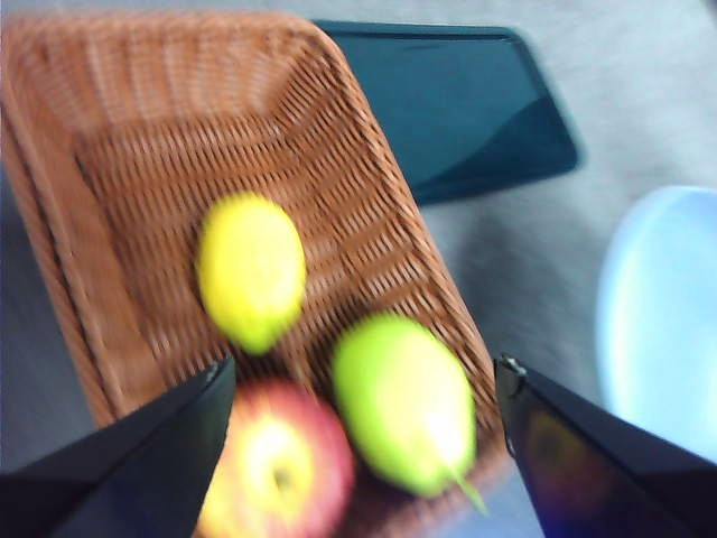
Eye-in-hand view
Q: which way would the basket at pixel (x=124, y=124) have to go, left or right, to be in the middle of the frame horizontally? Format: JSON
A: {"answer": "right"}
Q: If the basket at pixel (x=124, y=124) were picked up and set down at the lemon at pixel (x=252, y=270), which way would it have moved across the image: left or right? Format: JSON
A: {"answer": "right"}
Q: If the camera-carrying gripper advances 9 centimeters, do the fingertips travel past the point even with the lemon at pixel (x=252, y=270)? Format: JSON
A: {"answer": false}
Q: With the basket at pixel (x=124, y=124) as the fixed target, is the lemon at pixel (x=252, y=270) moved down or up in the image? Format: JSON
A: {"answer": "up"}
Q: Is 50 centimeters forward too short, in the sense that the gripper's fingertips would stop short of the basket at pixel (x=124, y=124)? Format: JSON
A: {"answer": false}
